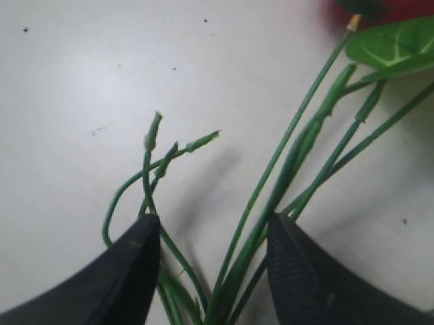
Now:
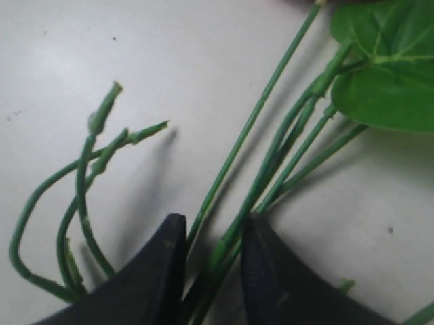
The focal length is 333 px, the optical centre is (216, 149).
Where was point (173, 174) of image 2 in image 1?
[224, 177]
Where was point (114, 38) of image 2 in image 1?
[174, 69]
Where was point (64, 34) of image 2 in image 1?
[134, 65]
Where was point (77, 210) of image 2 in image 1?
[148, 207]
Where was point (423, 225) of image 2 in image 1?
[431, 217]
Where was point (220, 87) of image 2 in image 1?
[260, 106]
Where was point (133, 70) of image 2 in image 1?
[189, 93]
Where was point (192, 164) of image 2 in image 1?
[239, 168]
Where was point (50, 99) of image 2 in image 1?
[125, 118]
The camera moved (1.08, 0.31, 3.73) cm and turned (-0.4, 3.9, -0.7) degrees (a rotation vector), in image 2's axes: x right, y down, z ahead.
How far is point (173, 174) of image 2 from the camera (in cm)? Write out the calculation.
In image 1: (224, 177)
Lens distortion: small
With the camera's turn undone = (224, 177) rotated by (0.4, -3.9, 0.7) degrees = (201, 175)
Disparity in x = 201 - 173 = 28 px
Pixels from centre = 201 - 216 = -15 px
Depth = (focal length · move right - pixels from centre · move ahead) / disparity = (333 · 1.08 - (-15) · 3.73) / 28 = (359.64 - (-55.95)) / 28 = 415.59 / 28 = 14.8 cm
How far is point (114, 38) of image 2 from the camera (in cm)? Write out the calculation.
In image 1: (174, 69)
Lens distortion: small
With the camera's turn undone = (174, 69) rotated by (0.4, -3.9, 0.7) degrees = (152, 65)
Disparity in x = 152 - 114 = 38 px
Pixels from centre = 152 - 216 = -64 px
Depth = (focal length · move right - pixels from centre · move ahead) / disparity = (333 · 1.08 - (-64) · 3.73) / 38 = (359.64 - (-238.72)) / 38 = 598.36 / 38 = 15.7 cm
